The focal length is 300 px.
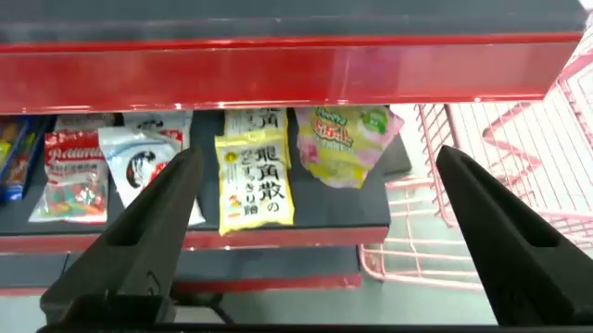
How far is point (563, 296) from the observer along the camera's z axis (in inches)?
2.46

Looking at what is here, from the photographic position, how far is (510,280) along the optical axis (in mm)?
79

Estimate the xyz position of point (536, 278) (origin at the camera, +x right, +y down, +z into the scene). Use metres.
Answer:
(0.057, 0.026, 0.070)

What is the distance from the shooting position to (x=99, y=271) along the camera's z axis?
68mm

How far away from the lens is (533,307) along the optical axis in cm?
7.1

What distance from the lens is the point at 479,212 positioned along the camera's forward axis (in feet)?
0.306

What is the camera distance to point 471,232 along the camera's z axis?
9.8 cm

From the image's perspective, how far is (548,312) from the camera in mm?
66

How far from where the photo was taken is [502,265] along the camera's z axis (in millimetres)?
82

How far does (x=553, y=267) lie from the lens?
0.225 ft
